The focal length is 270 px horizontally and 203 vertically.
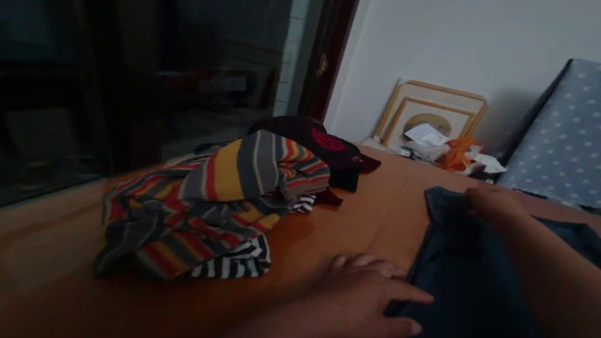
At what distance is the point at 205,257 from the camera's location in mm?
335

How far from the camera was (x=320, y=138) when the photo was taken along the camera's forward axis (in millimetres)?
552

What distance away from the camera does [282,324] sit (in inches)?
10.37

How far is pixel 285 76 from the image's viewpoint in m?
1.399

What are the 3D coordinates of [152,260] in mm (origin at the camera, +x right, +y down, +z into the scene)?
(-146, 121, 331)

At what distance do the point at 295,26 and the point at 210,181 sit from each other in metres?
1.255

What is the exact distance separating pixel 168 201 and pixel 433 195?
1.618 ft

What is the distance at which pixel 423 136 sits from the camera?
129.1 centimetres

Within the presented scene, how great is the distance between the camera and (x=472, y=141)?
1191mm

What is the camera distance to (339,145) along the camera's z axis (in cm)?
57.7

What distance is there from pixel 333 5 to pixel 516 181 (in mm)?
1315

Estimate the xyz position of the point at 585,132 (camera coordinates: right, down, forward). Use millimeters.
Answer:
(1143, -185, 892)

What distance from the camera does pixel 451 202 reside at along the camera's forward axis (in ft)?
1.786

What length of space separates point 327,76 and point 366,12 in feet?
1.545

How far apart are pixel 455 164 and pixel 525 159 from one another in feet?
1.020

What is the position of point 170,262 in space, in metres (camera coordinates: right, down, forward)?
(-0.128, 0.124, 0.329)

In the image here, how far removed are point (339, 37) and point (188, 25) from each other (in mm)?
1145

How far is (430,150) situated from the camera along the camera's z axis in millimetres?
1237

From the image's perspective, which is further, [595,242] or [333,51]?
[333,51]
